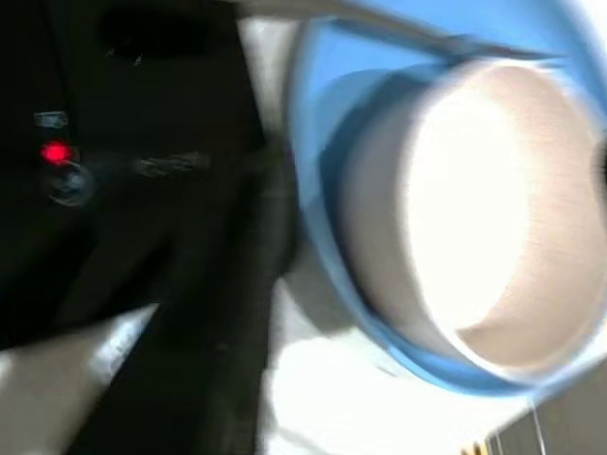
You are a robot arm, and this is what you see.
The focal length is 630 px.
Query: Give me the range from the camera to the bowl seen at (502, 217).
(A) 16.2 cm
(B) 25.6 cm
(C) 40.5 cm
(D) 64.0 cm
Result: (B) 25.6 cm
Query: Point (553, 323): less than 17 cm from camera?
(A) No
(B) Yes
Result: (A) No
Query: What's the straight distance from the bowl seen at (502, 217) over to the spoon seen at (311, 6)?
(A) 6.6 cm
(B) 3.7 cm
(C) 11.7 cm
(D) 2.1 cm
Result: (C) 11.7 cm
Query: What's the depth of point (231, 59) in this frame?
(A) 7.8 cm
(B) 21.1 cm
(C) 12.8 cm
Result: (B) 21.1 cm
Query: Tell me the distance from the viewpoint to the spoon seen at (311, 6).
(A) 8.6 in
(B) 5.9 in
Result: (A) 8.6 in
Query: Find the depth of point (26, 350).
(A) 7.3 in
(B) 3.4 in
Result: (A) 7.3 in
